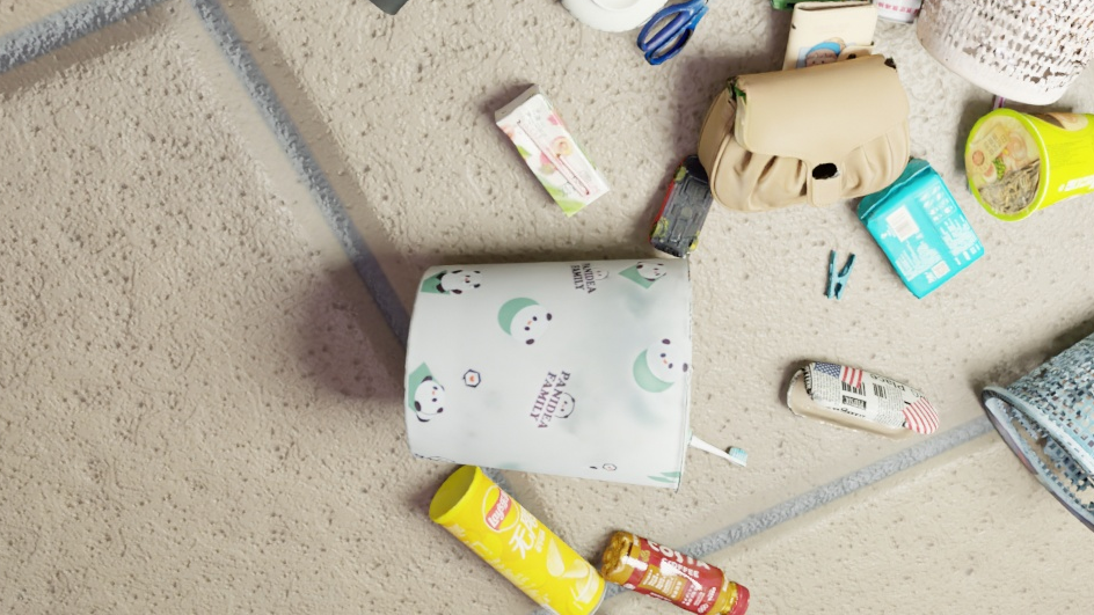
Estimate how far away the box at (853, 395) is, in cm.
115.6
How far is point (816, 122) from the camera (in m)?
0.96
